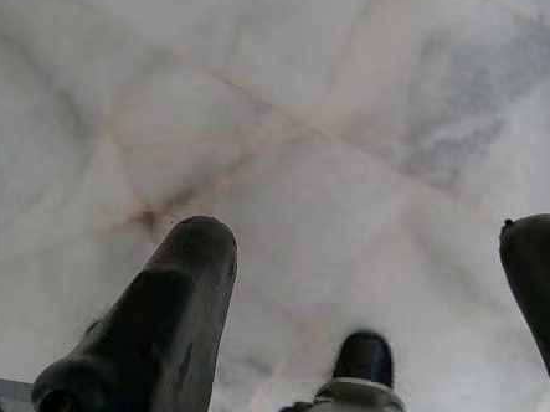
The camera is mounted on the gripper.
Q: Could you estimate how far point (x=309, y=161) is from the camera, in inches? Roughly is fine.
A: Estimated at 26 in.
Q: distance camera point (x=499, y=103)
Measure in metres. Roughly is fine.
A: It's about 0.61 m away.
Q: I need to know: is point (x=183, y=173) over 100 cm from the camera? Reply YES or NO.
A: NO.
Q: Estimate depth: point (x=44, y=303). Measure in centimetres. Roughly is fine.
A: The camera is 70 cm from point (x=44, y=303).
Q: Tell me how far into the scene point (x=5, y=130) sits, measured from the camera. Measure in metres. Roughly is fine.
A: It's about 0.76 m away.
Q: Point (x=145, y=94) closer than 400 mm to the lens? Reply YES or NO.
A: NO.
